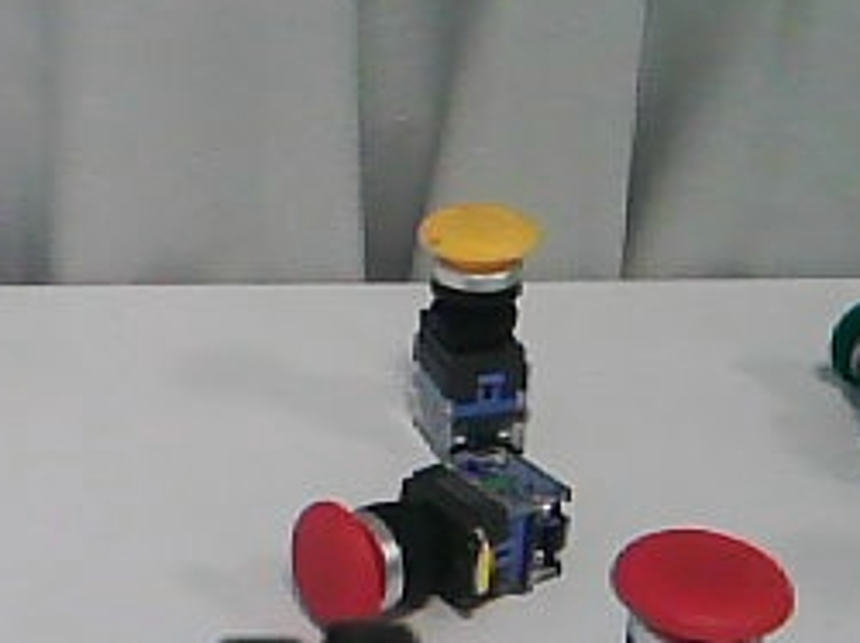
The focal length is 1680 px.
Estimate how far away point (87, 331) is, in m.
0.631
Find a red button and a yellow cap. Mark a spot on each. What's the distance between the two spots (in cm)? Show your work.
Red button: at (696, 586), depth ~ 35.9 cm
Yellow cap: at (483, 238), depth ~ 52.6 cm
Gap in the image plane ~ 8.8 cm
Depth gap = 52.6 - 35.9 = 16.7 cm
Straight-line distance = sqrt(gap in the image plane**2 + depth gap**2) = sqrt(8.8**2 + 16.7**2) = 18.9 cm
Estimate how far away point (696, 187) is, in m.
0.673
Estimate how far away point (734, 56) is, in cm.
64.4
